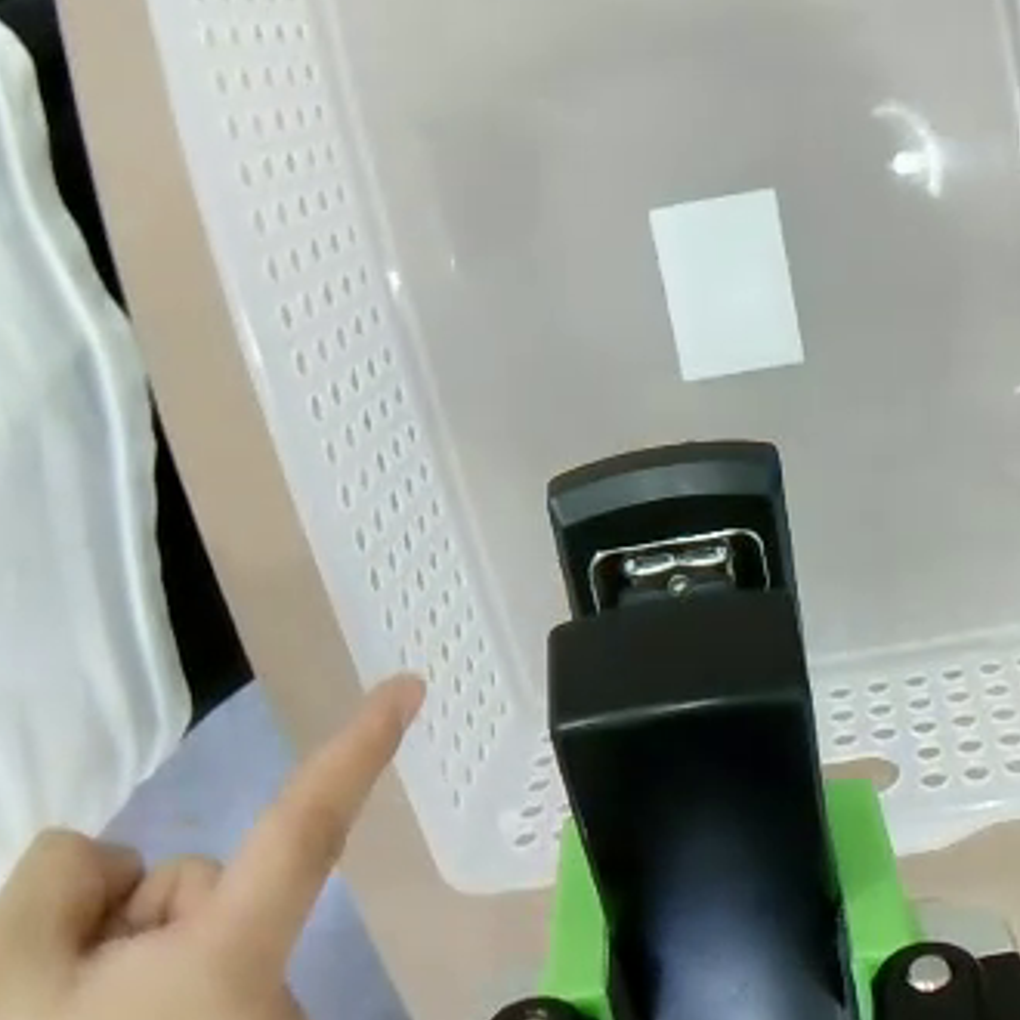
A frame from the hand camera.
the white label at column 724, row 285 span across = 1.4 inches
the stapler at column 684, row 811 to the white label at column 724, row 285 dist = 8.4 inches
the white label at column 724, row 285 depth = 11.8 inches
